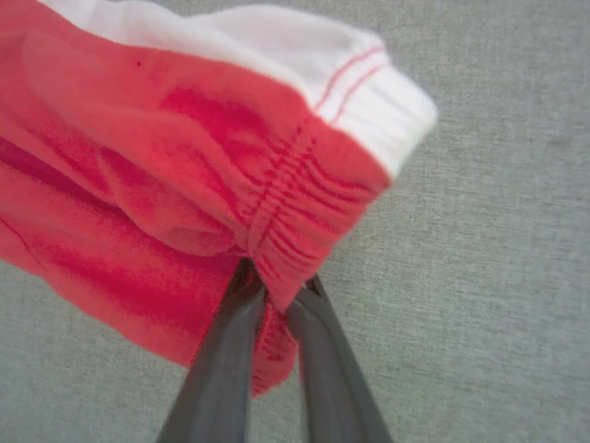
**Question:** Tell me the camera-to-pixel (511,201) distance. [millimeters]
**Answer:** 125

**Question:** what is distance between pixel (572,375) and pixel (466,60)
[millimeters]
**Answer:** 129

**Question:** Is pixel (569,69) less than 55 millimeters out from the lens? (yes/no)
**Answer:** no

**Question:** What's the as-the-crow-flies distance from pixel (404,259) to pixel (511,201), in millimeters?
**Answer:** 46

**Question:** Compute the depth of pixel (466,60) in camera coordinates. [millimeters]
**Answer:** 137

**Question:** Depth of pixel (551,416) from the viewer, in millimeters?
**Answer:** 116

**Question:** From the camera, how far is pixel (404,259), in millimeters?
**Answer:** 127

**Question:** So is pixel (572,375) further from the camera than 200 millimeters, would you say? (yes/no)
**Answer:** no

